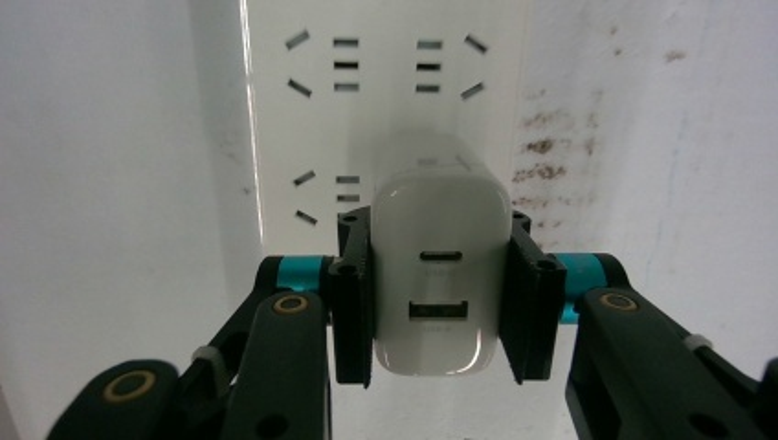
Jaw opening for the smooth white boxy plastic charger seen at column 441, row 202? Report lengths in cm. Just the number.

2.9

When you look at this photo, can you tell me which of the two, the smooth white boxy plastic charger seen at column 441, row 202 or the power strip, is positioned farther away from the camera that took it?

power strip

